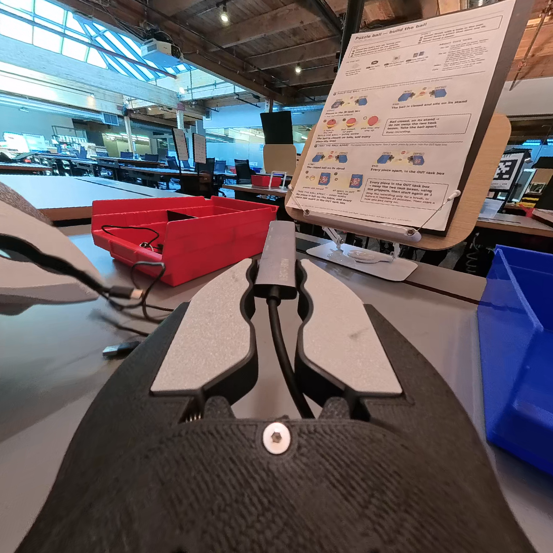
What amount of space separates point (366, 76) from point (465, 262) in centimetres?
136.9

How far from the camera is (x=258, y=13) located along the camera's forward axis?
4241mm

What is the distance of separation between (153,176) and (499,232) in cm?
369.9

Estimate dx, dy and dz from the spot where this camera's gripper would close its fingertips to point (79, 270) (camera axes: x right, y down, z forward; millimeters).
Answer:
(-148, 3, 29)

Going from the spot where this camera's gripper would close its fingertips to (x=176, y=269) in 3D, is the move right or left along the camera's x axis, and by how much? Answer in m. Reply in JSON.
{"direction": "left", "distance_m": 0.148}

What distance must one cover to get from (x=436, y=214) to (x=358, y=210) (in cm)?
11.9

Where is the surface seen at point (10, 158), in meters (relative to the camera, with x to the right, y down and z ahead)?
(-2.738, -1.211, 2.388)

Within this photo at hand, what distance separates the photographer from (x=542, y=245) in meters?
1.297

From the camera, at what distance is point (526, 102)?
16.124 feet

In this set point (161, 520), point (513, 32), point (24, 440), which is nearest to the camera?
point (161, 520)

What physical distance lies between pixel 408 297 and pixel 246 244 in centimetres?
31.0

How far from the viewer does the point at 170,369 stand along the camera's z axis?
6.8 centimetres

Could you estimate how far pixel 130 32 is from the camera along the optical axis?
4.049 metres

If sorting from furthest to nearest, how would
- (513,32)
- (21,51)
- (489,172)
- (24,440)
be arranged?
1. (21,51)
2. (513,32)
3. (489,172)
4. (24,440)

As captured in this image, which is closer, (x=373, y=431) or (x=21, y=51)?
(x=373, y=431)

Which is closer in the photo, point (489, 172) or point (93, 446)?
point (93, 446)

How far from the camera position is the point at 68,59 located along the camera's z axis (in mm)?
4888

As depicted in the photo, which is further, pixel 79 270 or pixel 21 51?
pixel 21 51

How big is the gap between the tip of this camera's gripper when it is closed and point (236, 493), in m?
0.113

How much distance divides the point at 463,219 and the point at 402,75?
0.314m

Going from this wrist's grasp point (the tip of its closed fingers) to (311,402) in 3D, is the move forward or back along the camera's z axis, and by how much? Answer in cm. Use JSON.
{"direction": "forward", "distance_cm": 5.0}

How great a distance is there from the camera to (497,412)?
0.543 feet

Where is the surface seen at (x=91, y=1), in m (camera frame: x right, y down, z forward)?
(-2.932, -4.345, 3.671)

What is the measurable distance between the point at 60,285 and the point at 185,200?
43.5 centimetres

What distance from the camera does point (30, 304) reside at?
0.164 metres

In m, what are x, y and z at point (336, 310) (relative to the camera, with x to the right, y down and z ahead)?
(0.023, 0.013, 0.090)

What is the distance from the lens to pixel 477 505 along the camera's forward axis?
0.044m
